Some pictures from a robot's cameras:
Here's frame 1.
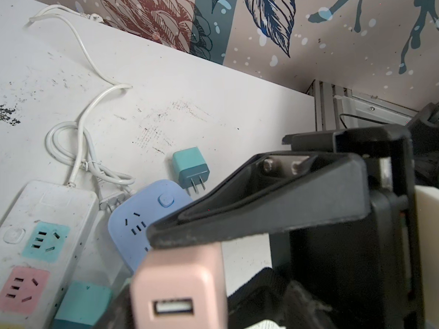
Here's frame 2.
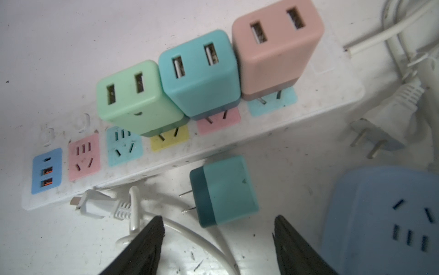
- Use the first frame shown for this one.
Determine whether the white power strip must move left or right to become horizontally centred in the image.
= right
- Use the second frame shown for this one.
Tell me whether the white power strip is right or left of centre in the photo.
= right
